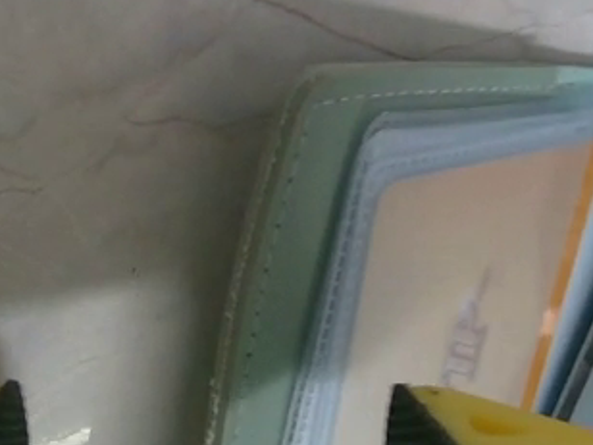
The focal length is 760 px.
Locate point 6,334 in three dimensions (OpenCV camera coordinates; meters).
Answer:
(-0.036, 0.014, 0.092)

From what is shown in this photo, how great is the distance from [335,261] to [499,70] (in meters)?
0.04

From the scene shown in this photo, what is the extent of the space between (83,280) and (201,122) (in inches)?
0.98

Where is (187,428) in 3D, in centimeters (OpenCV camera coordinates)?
(-1.7, 3.1, 11.9)

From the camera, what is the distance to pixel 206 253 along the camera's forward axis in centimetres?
10.4

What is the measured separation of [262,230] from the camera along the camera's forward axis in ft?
0.29

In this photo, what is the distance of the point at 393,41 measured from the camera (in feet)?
0.35

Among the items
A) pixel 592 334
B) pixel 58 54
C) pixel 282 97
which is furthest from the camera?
pixel 592 334

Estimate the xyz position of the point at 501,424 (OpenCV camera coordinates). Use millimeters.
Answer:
(21, 20, 83)

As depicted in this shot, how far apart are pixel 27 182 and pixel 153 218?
18 mm

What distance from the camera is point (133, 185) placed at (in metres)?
0.09

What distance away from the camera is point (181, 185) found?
0.10m

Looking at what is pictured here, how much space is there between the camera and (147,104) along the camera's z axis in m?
0.09

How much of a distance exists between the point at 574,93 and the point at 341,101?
53 millimetres

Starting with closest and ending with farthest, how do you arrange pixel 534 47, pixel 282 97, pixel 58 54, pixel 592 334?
pixel 58 54
pixel 282 97
pixel 534 47
pixel 592 334

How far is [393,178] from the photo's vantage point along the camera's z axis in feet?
0.32

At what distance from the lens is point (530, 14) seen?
11.9cm

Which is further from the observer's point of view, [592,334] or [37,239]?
[592,334]

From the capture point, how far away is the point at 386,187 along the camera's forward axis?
0.10m

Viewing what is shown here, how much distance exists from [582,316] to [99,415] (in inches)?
3.62

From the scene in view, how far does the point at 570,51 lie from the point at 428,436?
7.6 cm

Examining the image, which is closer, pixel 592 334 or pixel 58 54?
pixel 58 54

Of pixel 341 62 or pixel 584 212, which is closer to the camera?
pixel 341 62
